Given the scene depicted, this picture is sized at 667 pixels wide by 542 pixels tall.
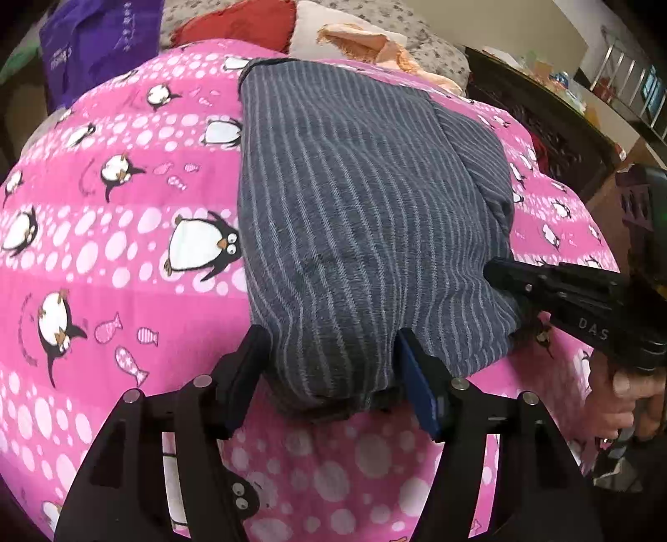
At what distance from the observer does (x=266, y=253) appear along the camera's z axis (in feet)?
0.39

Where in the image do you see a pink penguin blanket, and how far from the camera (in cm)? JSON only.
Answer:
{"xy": [125, 234], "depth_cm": 13.3}

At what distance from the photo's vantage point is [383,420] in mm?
116

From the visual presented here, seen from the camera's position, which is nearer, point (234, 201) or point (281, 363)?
point (281, 363)

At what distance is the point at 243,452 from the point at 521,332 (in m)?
0.20

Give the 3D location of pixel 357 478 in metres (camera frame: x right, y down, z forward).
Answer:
(0.013, 0.101, 0.096)

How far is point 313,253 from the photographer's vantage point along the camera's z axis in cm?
11.0

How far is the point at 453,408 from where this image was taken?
65mm

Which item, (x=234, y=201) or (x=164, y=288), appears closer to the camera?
(x=164, y=288)

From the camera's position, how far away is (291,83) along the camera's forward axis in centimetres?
18.4

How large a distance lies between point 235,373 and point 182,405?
0.02 m

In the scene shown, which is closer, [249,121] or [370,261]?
[370,261]

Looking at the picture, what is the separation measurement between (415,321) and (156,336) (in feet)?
0.45

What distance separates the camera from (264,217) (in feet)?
0.41

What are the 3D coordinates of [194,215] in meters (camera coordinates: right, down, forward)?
(-0.092, -0.039, 0.155)

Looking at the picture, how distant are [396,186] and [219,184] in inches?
5.07

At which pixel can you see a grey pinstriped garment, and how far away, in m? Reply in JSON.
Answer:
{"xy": [354, 200], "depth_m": 0.120}

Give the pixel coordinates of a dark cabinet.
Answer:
[542,121]

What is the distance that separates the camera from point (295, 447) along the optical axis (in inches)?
3.94

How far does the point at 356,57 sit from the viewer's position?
57.1 centimetres
